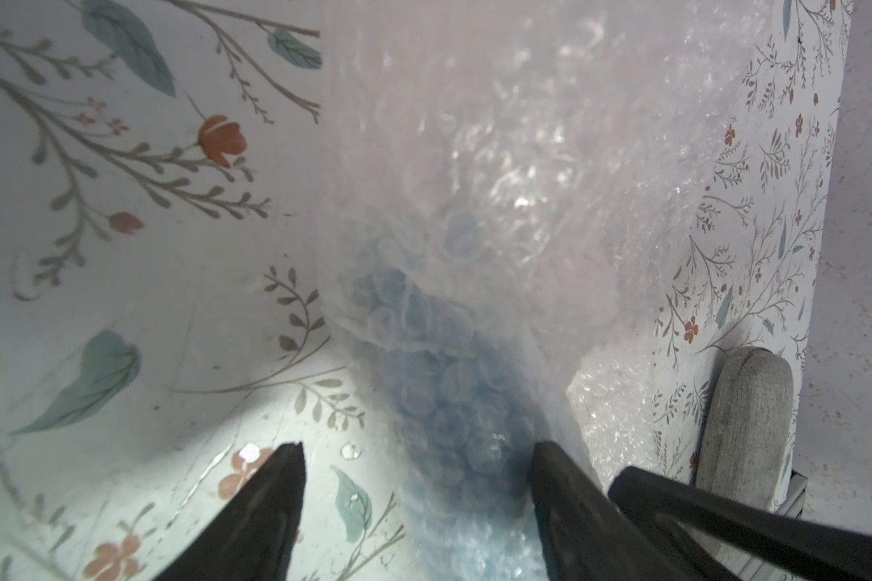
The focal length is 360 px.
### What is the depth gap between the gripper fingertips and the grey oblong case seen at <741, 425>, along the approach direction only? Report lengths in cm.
About 11.6 centimeters.

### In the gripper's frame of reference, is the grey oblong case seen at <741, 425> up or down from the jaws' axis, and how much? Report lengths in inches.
The TCP, moving up or down in the gripper's own frame to center on the grey oblong case seen at <741, 425>, needs to go 5.0 inches down.

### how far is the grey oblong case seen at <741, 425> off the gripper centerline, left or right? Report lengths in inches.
9.0 inches to the right to line up with the grey oblong case seen at <741, 425>.

